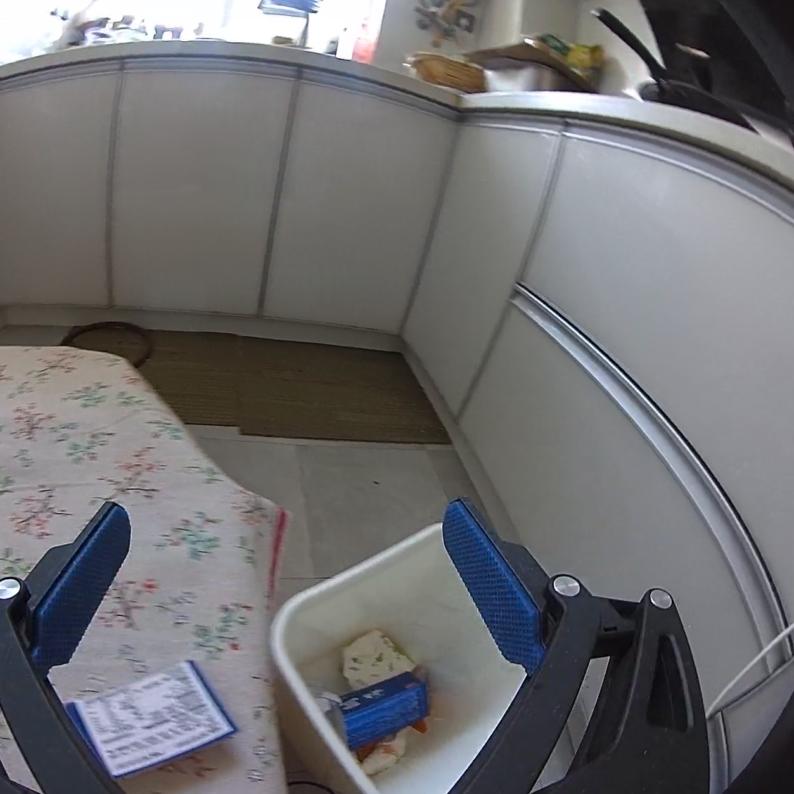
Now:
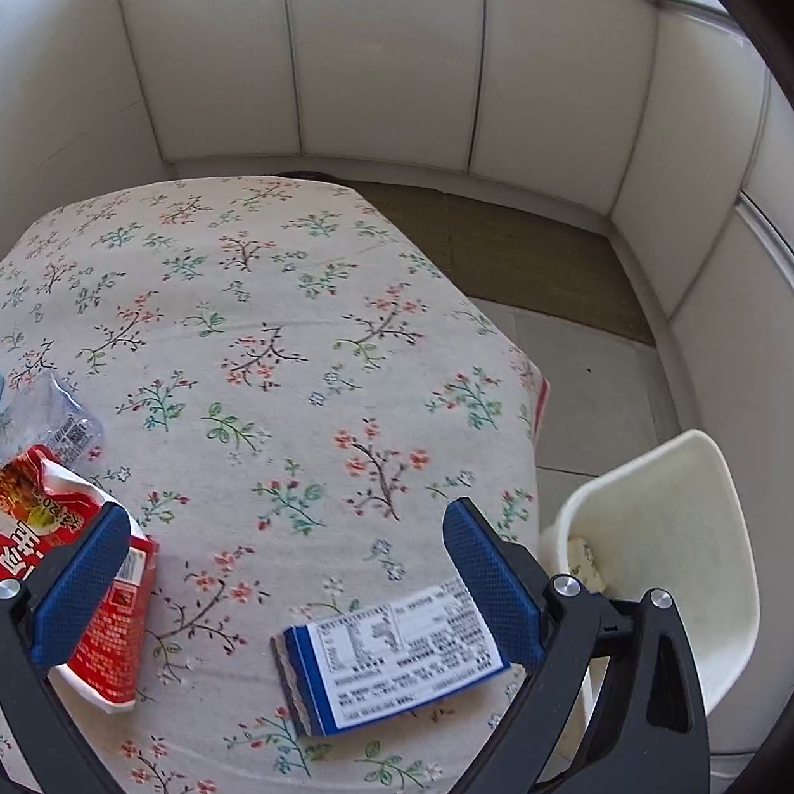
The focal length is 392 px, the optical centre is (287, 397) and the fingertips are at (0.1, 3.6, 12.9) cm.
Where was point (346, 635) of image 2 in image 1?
[103, 708]
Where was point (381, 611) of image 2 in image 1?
[124, 691]
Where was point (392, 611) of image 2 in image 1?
[131, 691]
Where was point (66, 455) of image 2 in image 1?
out of view
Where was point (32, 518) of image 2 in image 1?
out of view
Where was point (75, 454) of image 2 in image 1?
out of view
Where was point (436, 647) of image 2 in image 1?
[170, 717]
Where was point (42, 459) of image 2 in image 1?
out of view
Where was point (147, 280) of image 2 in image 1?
out of view
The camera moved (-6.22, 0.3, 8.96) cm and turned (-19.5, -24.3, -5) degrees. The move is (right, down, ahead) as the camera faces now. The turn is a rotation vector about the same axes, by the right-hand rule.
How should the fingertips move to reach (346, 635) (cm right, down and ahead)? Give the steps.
In image 1: (103, 708)
Lens distortion: too large to triangulate
Depth by eye ~ 14.8 cm
Right of the camera ~ 2.6 cm
Down from the camera ~ 10.5 cm
Offset = (right, down, depth) - fingertips = (2.6, 10.5, 14.8) - (0.1, 3.6, 12.9) = (2.5, 6.9, 1.9) cm
Would closing now pinch that exact spot? no
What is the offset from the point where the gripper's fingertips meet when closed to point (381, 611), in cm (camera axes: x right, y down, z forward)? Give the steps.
In image 1: (124, 691)
Lens distortion: too large to triangulate
Depth by eye ~ 15.2 cm
Right of the camera ~ 4.2 cm
Down from the camera ~ 9.6 cm
Offset = (right, down, depth) - fingertips = (4.2, 9.6, 15.2) - (0.1, 3.6, 12.9) = (4.1, 6.0, 2.3) cm
Would closing now pinch that exact spot? no
